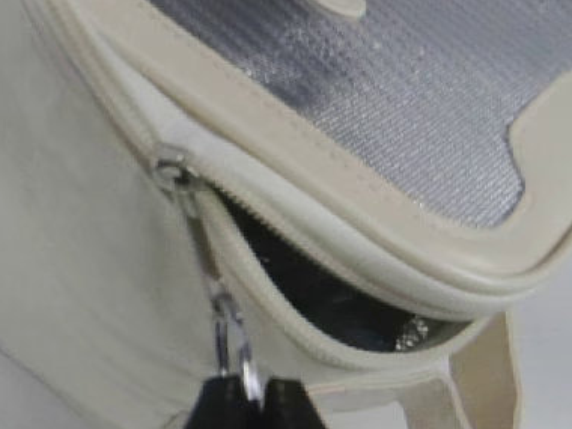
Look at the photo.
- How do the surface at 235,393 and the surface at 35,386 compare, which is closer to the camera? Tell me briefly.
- The surface at 235,393 is closest.
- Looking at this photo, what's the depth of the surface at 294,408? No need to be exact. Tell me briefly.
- 11 centimetres.
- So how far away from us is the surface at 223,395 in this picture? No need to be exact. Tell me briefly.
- The depth is 11 centimetres.
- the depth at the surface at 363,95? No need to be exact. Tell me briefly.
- 16 centimetres, roughly.
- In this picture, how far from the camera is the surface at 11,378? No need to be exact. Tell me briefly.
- Around 25 centimetres.
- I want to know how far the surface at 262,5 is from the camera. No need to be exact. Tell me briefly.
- I'd estimate 17 centimetres.
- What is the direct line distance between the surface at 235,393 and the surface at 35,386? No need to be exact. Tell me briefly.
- The distance is about 16 centimetres.
